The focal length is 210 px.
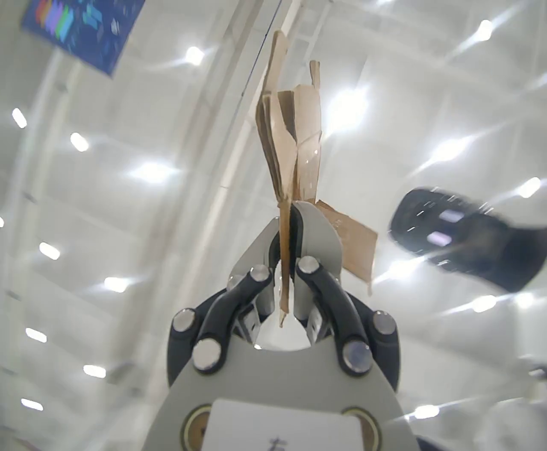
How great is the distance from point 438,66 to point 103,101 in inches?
240.03

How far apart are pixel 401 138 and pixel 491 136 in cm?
150.7

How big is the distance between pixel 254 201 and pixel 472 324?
4.424 meters

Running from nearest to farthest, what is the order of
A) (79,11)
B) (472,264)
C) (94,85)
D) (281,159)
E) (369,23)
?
(281,159) → (472,264) → (79,11) → (94,85) → (369,23)

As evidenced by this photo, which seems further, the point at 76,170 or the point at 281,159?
the point at 76,170

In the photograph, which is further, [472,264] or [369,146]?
[369,146]

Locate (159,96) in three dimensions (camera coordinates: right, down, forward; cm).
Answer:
(-227.3, -218.7, 368.8)

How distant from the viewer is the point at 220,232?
4.591 meters

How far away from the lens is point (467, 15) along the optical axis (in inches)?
124.06

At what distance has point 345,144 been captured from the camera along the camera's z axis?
423.1 cm

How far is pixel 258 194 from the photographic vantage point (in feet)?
14.342

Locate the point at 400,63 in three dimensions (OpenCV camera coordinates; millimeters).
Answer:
(2205, -2771, 3705)

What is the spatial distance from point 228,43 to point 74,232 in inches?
186.44

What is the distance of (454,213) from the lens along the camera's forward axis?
15.49 inches

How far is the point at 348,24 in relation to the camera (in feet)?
12.273

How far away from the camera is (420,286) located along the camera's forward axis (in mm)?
3323

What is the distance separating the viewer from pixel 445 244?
39.6 cm

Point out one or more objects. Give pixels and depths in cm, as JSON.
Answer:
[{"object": "carton", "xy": [290, 141], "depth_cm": 10.4}]
